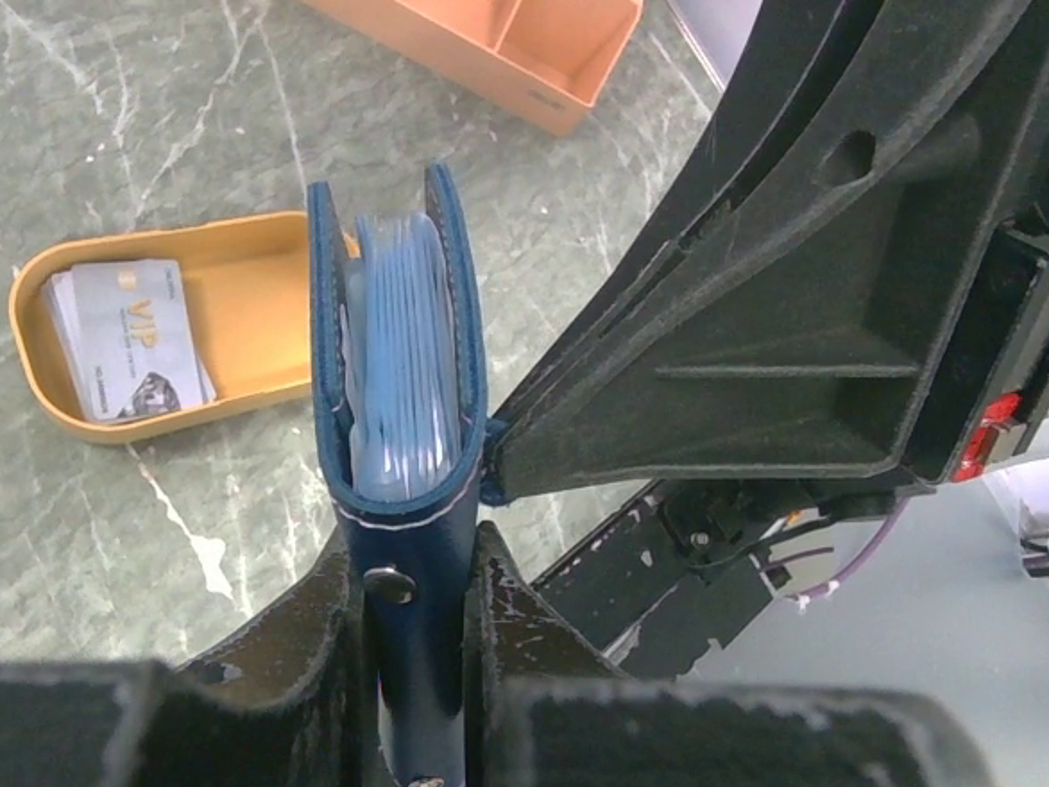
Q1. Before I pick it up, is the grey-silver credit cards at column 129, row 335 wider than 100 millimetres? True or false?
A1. false

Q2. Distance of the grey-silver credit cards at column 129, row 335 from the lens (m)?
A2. approx. 0.408 metres

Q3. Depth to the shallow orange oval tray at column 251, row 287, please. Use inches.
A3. approx. 18.3 inches

